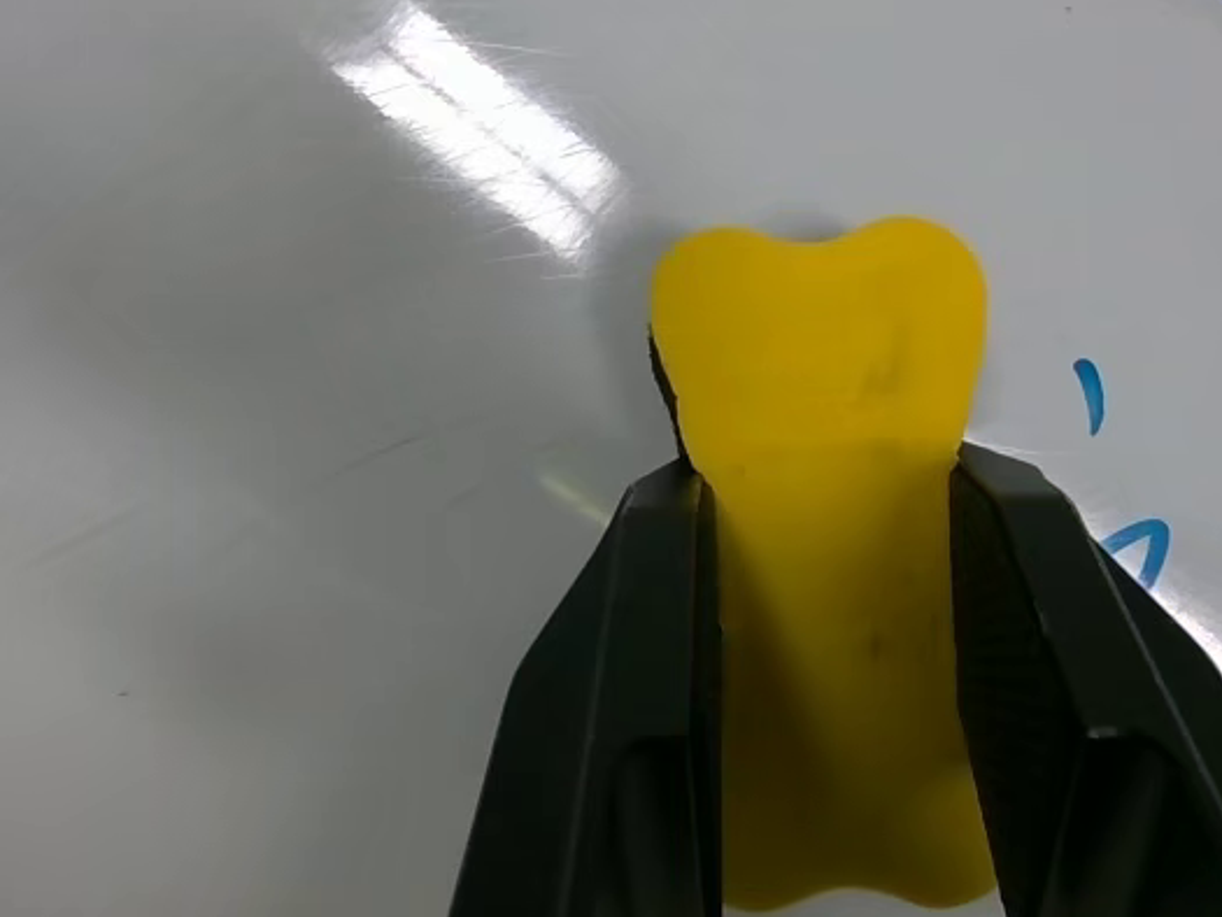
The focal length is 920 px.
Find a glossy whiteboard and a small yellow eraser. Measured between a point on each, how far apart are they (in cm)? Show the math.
Glossy whiteboard: pixel (368, 119), depth ≈ 10.5 cm
Small yellow eraser: pixel (820, 364), depth ≈ 9.1 cm
Offset across the image ≈ 5.8 cm
Depth offset = 10.5 - 9.1 = 1.4 cm
Straight-line distance = sqrt(offset across the image^2 + depth offset^2) = sqrt(5.8^2 + 1.4^2) = 6.0 cm
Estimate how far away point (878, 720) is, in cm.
8.9
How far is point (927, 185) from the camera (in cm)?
11.3
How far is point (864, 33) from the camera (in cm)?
11.1
